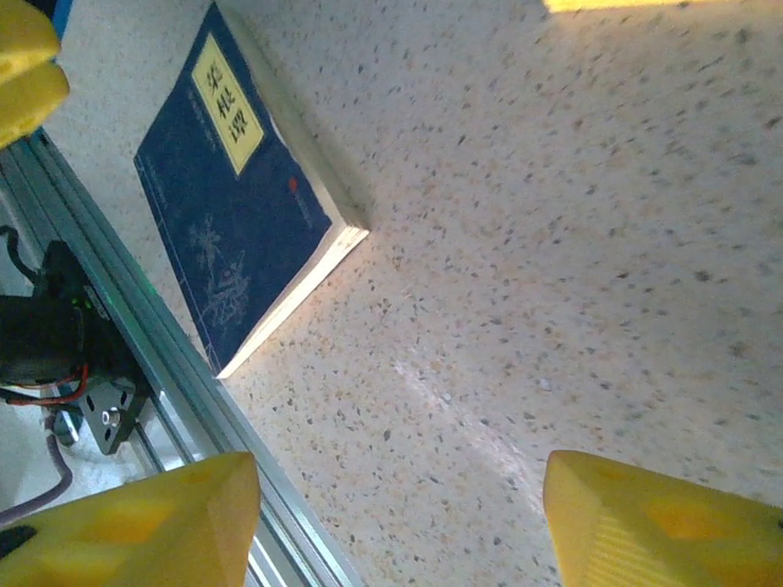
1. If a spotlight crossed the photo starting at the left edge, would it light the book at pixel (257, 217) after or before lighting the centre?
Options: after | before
before
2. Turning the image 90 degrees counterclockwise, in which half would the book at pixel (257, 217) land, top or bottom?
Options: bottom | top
bottom
